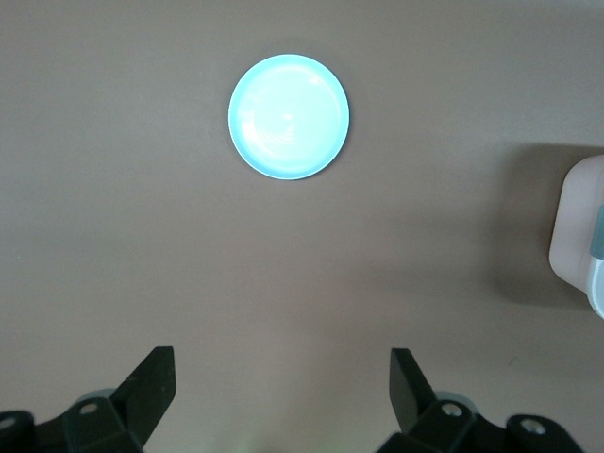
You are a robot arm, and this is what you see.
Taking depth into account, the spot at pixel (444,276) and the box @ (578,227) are 0.19 meters apart.
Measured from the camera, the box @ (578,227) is 0.49 meters away.
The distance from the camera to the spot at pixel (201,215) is 0.61 meters.
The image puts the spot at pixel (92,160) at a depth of 0.61 meters.
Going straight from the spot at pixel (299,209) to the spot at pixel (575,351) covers 0.52 meters.
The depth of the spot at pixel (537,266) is 0.59 meters.
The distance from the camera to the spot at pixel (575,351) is 0.61 meters.
